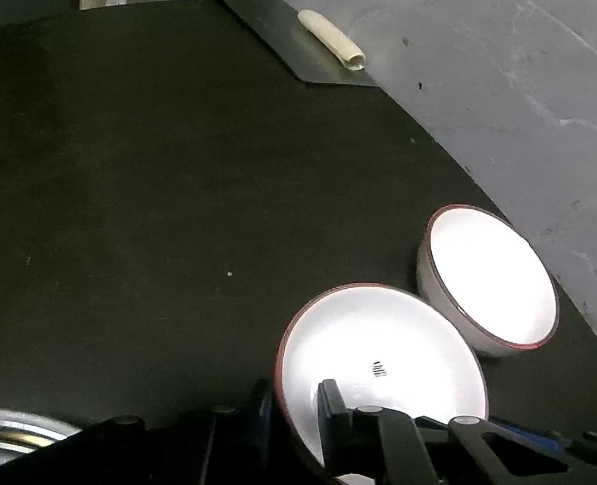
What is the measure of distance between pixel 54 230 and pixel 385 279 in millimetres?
172

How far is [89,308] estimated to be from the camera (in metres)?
0.175

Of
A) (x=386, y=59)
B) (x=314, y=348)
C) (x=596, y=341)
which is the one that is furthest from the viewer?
(x=386, y=59)

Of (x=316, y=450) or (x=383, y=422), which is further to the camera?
(x=316, y=450)

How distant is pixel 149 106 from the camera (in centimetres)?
26.8

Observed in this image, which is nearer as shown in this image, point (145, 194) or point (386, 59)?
point (145, 194)

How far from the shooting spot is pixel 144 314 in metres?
0.182

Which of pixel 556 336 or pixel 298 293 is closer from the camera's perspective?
pixel 298 293

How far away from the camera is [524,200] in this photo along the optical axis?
297 millimetres

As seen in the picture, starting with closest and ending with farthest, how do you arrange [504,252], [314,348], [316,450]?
1. [316,450]
2. [314,348]
3. [504,252]

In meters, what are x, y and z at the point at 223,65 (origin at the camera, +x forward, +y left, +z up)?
(0.321, 0.057, 0.138)

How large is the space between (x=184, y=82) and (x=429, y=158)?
0.187 m

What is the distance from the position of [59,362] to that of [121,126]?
151 millimetres

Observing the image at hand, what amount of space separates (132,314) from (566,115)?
0.286 metres

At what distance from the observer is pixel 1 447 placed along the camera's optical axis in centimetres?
10.4

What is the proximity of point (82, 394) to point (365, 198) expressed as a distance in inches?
7.59

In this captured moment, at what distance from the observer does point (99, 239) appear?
19.7cm

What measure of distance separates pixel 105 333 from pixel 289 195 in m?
0.128

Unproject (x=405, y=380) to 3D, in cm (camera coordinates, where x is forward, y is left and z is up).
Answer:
(17.0, -4.4, -5.5)

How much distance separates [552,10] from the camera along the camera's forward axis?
231mm

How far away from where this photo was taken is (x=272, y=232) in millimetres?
232

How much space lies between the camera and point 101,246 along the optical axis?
19.5cm

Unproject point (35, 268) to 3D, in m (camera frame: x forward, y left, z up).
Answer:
(0.177, 0.120, -0.010)
